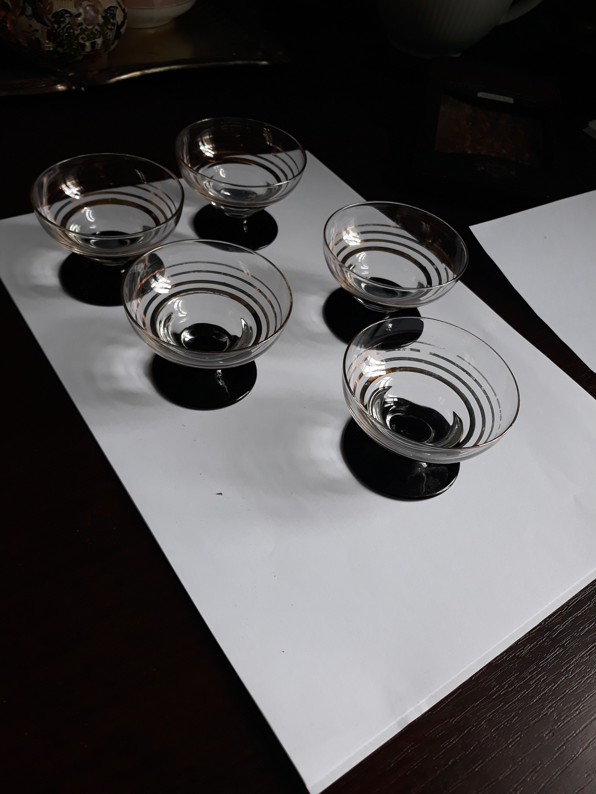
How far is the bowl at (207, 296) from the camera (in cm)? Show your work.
Edge pixels: (123, 303), (292, 303)
Physical span ≈ 9.6 cm
Span in pixels = 292 − 123 = 169 px
Focal length ≈ 620 px
Depth = focal length × physical span ÷ span in pixels = 620 × 9.6 ÷ 169 = 35.2 cm
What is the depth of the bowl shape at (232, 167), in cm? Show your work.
Edge pixels: (178, 163), (306, 163)
Physical span ≈ 9.4 cm
Span in pixels = 306 − 178 = 128 px
Depth = focal length × physical span ÷ span in pixels = 620 × 9.4 ÷ 128 = 45.5 cm
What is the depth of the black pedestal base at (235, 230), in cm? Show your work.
Edge pixels: (192, 222), (277, 231)
Physical span ≈ 6.6 cm
Span in pixels = √((277 − 192)² + (231 − 222)²) = 85 px
Depth = focal length × physical span ÷ span in pixels = 620 × 6.6 ÷ 85 = 48.1 cm
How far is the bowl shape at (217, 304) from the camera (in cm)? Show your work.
Edge pixels: (123, 304), (292, 304)
Physical span ≈ 9.6 cm
Span in pixels = 292 − 123 = 169 px
Depth = focal length × physical span ÷ span in pixels = 620 × 9.6 ÷ 169 = 35.2 cm
